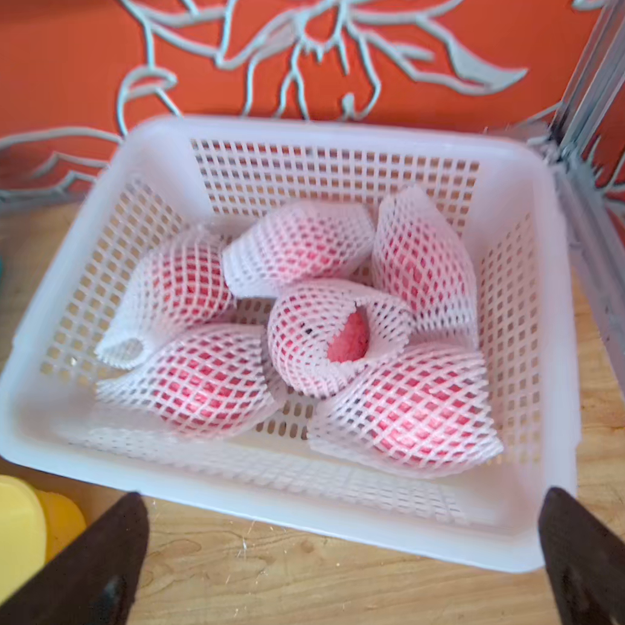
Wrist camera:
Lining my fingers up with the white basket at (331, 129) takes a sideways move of 1.5 cm left.
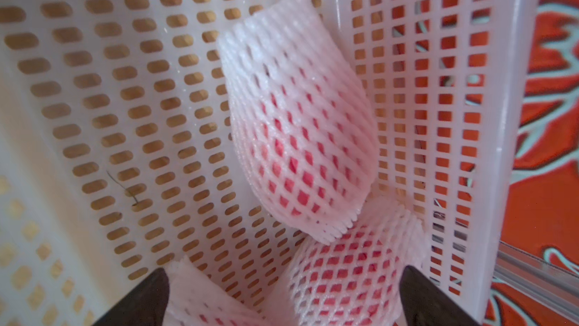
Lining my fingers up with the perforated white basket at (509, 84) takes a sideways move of 11.8 cm right.
